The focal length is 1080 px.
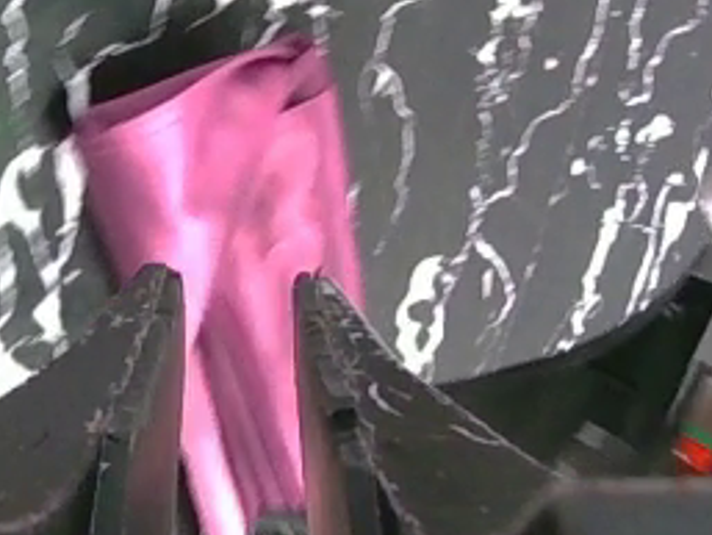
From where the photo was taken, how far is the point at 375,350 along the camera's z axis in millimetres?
113

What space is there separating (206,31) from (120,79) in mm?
32

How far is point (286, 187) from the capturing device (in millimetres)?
316

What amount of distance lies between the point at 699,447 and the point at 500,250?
0.205m

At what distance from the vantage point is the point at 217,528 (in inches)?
13.70

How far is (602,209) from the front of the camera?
1.539ft

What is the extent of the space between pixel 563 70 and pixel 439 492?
374 millimetres

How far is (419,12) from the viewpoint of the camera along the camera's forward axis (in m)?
0.373

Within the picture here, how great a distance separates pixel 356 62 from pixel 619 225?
0.173 meters

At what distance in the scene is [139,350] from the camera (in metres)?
0.109

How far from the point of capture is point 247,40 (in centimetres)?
32.9

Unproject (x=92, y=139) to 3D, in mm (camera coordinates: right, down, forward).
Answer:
(-72, -35, 287)

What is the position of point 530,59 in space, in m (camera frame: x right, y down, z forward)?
(0.067, -0.080, 0.417)

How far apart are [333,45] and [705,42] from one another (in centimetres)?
21.7

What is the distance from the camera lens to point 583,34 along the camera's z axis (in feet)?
1.422

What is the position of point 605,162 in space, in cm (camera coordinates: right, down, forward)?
(10.4, -4.5, 46.3)

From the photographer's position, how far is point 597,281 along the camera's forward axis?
0.479 meters
